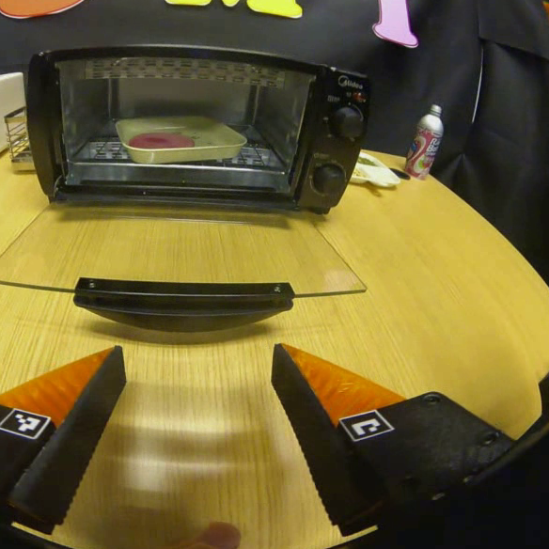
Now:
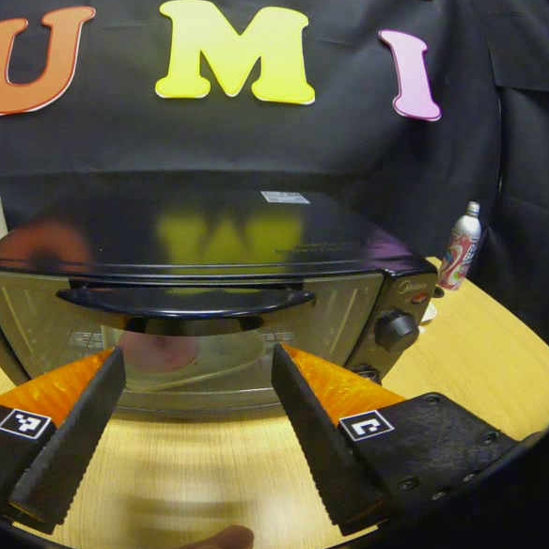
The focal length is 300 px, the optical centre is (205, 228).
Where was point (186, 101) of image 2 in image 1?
[190, 8]
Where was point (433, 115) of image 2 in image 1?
[410, 43]
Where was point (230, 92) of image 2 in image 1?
[228, 3]
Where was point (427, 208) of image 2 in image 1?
[400, 121]
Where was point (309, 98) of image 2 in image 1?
[297, 13]
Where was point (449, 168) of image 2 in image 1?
[425, 91]
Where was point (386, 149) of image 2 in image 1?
[363, 60]
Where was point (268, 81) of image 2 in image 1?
out of view
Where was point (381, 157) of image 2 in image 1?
[357, 68]
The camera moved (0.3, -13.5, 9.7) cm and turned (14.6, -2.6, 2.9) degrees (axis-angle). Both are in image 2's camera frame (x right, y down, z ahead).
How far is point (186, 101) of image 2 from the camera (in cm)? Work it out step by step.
Same point in image 1: (190, 8)
Lens distortion: too large to triangulate
Depth by eye ≈ 49.9 cm
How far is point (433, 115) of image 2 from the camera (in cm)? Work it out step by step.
Same point in image 1: (410, 43)
Lens distortion: too large to triangulate
Depth by eye ≈ 51.7 cm
